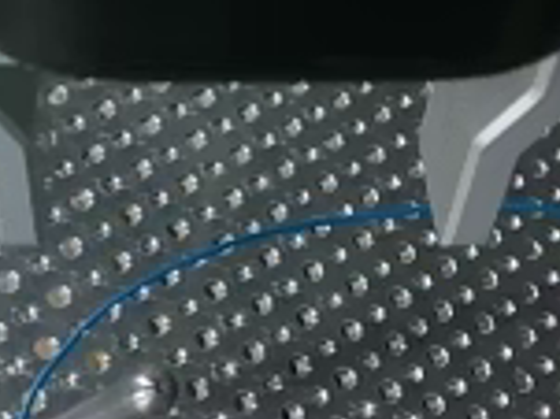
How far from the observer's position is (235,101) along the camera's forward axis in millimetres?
474

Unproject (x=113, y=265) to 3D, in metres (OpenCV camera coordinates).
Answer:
(-0.064, 0.022, 0.430)

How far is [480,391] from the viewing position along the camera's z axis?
1.576ft

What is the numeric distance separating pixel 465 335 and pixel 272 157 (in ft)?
0.361

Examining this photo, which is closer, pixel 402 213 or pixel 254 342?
pixel 254 342

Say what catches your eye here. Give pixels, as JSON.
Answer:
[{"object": "cable", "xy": [283, 231]}]

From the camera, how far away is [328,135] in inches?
19.22

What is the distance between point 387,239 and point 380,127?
2.00 inches

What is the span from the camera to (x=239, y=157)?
46.8 cm

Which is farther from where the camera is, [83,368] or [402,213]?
[402,213]

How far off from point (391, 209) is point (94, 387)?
0.152 metres

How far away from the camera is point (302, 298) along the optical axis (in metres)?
0.459

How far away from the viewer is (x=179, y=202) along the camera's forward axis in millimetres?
449

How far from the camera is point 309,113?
488 mm

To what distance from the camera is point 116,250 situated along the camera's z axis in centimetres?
43.2

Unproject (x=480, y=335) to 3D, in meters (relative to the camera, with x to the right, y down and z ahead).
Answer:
(0.083, 0.053, 0.489)

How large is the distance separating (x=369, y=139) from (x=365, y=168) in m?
0.015
